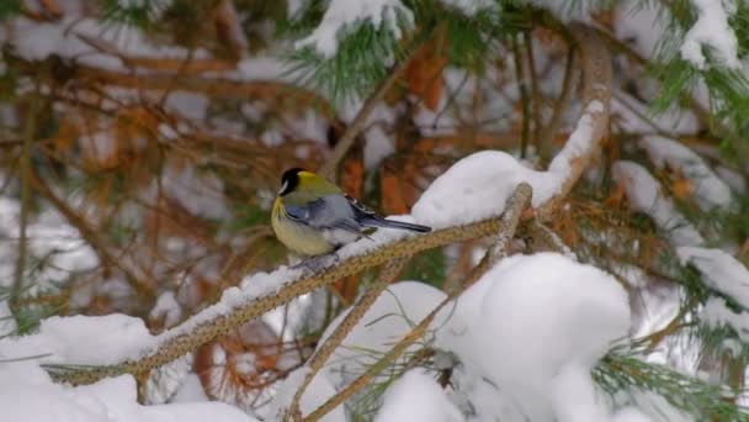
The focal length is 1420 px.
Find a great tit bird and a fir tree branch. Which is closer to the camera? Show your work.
Great tit bird: pixel (322, 215), depth ~ 117.6 cm
Fir tree branch: pixel (382, 252), depth ~ 102.9 cm
Depths: 102.9 < 117.6
Closer to the camera: fir tree branch
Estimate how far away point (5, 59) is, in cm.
156.6
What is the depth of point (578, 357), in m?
0.858
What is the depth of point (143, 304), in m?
1.517
